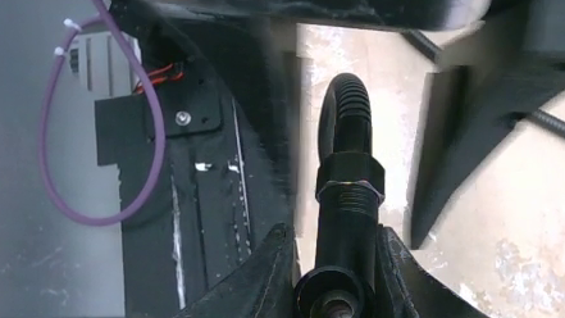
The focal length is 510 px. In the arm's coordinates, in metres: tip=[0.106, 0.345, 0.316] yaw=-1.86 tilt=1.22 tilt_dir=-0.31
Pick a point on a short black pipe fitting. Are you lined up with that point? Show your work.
Short black pipe fitting: at (335, 312)
Spot straight below the gripper: (336, 239)
Offset right in the image ≈ -0.001 m
Offset up in the image ≈ -0.022 m
Image right, in the arm's axes = (cos(yaw), sin(yaw)) = (cos(-1.86), sin(-1.86)) = (-0.285, -0.958)
Image up, in the arm's axes = (-sin(yaw), cos(yaw)) = (0.958, -0.285)
Move = offset right × image right + offset up × image up = -0.001 × (-0.285, -0.958) + (-0.022) × (0.958, -0.285) = (-0.021, 0.007) m
Goal = tip + move = (0.106, 0.345) + (-0.021, 0.007) = (0.085, 0.352) m
Distance to move = √((-0.021)² + 0.007²) = 0.022 m
Lined up (within 0.02 m)? 0.022 ≥ 0.02, so no
